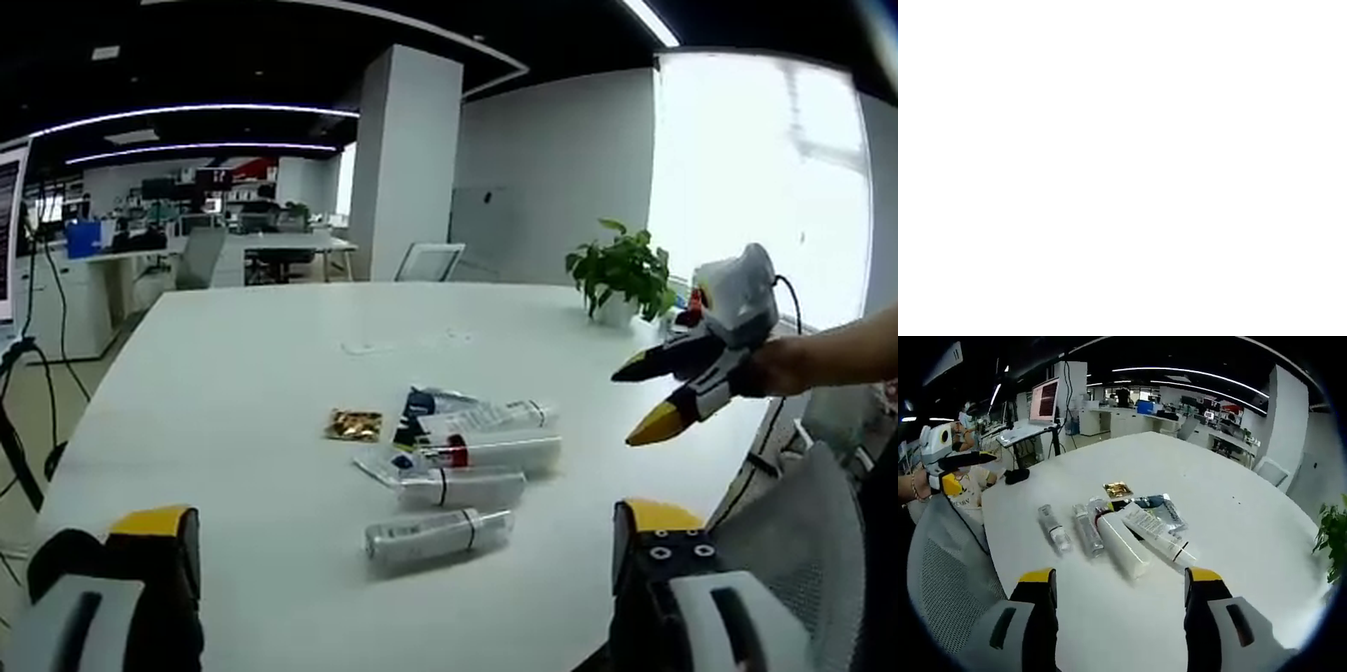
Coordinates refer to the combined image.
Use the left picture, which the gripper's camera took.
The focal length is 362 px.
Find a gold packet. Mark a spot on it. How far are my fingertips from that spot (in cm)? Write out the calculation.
Where the fingertips would meet: at (401, 483), depth ≈ 12.4 cm
Gold packet: at (355, 427), depth ≈ 43.1 cm
Forward = object depth - fingertip depth = 43.1 - 12.4 = 30.7 cm
Right of the fingertips ≈ -6.3 cm
Down from the fingertips ≈ 5.1 cm
Distance = √(forward² + right² + down²) = √(30.7² + (-6.3)² + 5.1²) = 31.8 cm
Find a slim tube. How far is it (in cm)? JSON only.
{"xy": [445, 486], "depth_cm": 30.9}
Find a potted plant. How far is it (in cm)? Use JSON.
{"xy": [623, 269], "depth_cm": 94.3}
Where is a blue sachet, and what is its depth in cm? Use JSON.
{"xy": [428, 402], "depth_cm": 49.8}
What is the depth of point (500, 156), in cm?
340.0
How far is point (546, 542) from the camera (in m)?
0.274
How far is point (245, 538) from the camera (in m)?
0.252
